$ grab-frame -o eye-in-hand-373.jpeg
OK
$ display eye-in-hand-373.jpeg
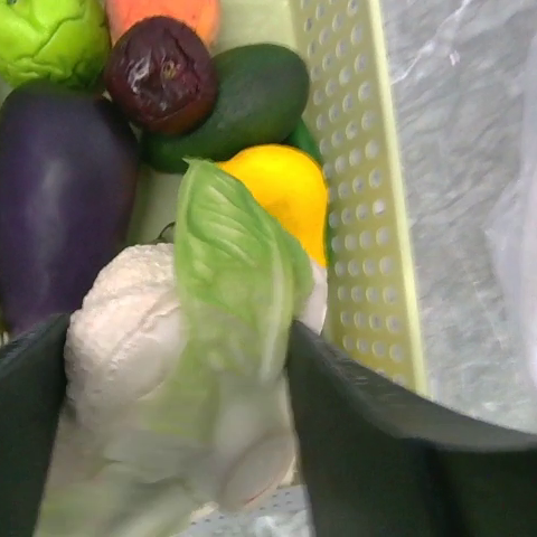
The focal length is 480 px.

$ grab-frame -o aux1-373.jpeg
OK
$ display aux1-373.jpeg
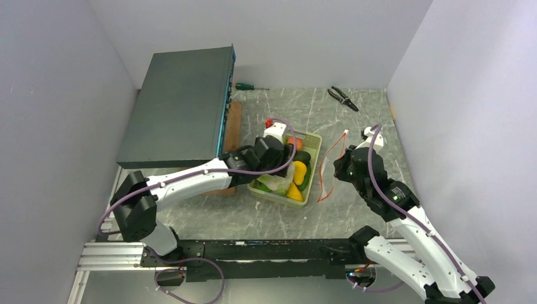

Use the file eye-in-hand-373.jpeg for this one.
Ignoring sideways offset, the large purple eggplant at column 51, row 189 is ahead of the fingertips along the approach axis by 8 centimeters.
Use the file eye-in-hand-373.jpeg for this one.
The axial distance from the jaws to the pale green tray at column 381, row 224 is 9 centimeters.
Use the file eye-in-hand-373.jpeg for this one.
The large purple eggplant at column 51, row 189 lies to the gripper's left.
